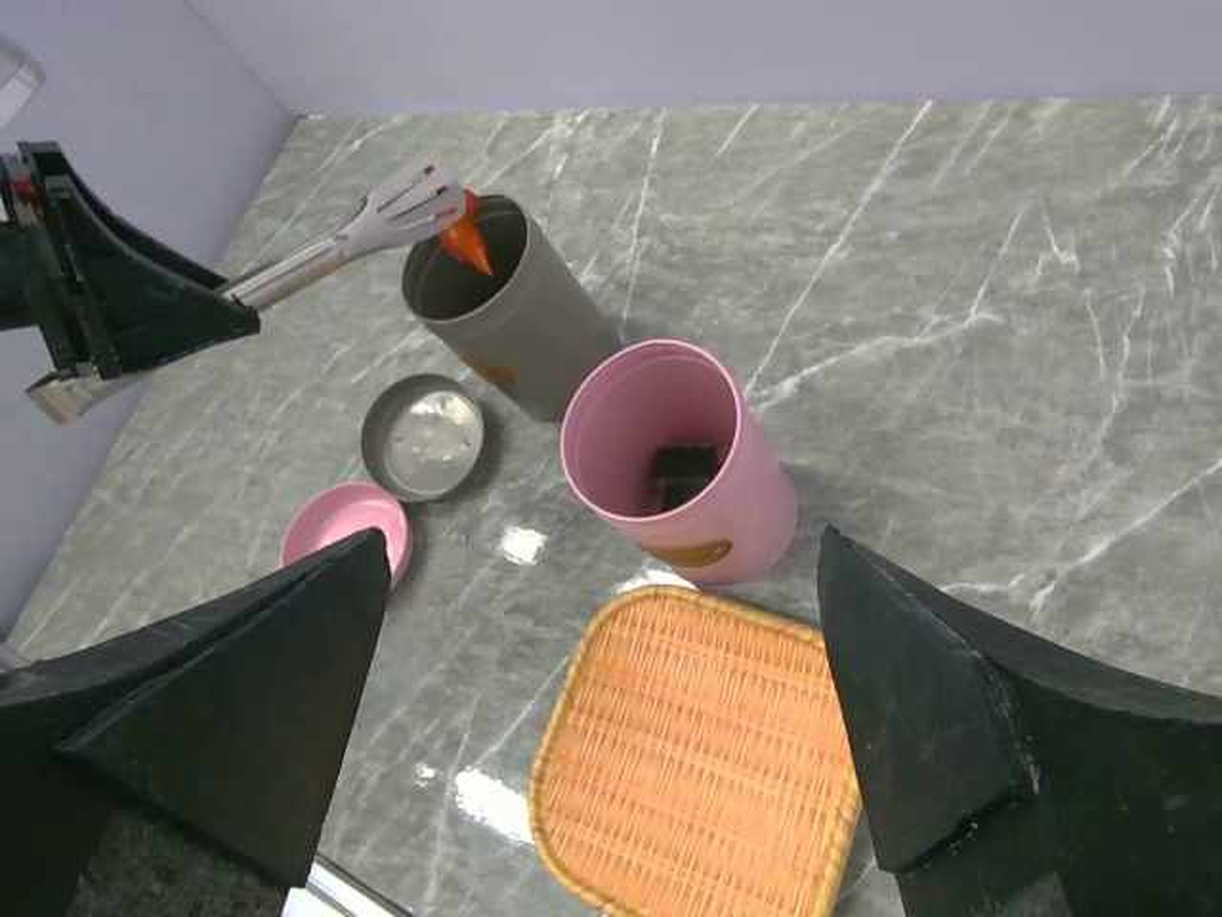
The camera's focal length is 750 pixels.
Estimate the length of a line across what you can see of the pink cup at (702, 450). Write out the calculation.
Physical size ≈ 9.3 cm
Edges: (622, 530), (748, 405)
Size in the image = sqrt((748 - 622)^2 + (530 - 405)^2) = 177 px
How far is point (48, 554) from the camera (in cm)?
83.3
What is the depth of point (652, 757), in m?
0.48
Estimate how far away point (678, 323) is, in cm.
61.4
